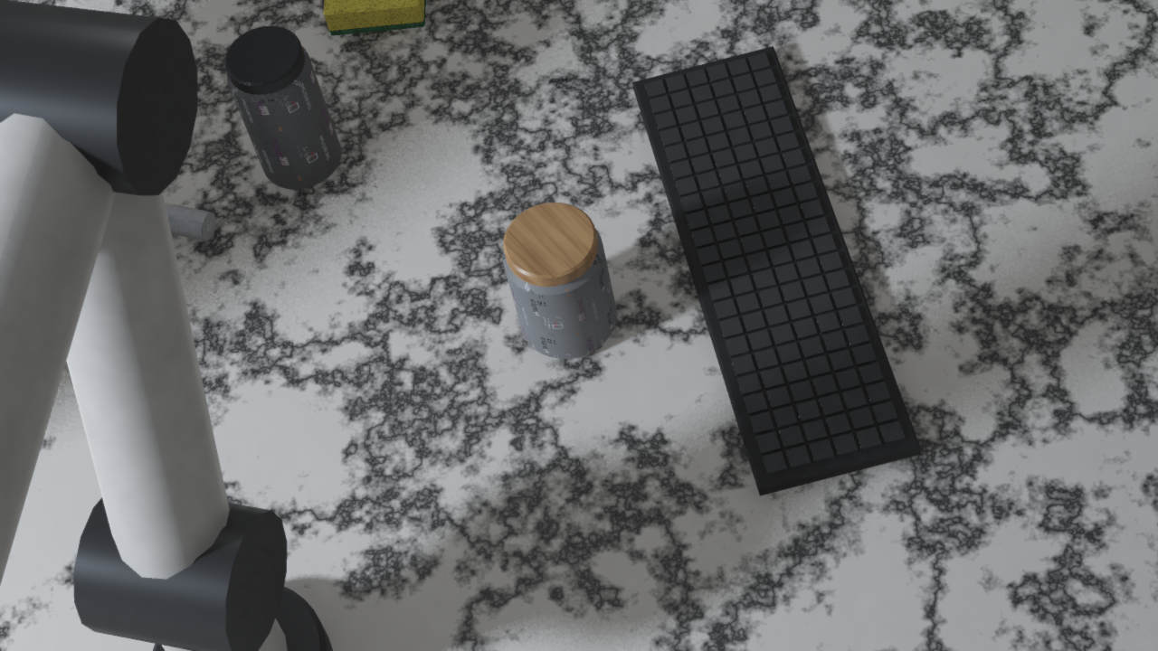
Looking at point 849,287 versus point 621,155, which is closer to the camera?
point 849,287

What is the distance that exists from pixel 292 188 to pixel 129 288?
2.018 feet

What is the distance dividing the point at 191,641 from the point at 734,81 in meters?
0.728

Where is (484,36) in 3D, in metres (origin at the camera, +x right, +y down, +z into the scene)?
(-0.087, -0.267, 2.012)

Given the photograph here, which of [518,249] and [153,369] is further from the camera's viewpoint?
[518,249]

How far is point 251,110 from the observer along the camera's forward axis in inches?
72.75

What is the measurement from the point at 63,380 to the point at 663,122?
561mm

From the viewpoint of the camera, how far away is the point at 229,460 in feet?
5.871

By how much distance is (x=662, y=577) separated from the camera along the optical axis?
5.503 ft

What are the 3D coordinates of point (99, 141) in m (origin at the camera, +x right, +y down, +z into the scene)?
(-0.269, -0.103, 1.223)

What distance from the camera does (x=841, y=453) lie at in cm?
169.8

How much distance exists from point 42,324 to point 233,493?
1.915 ft

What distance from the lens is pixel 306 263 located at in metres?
1.893

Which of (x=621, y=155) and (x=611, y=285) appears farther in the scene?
(x=621, y=155)

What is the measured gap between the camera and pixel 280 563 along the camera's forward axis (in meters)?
1.553

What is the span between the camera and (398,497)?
1748mm

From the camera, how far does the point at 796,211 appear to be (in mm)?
1833

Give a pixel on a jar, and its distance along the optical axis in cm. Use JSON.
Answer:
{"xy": [559, 280], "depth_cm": 170.9}
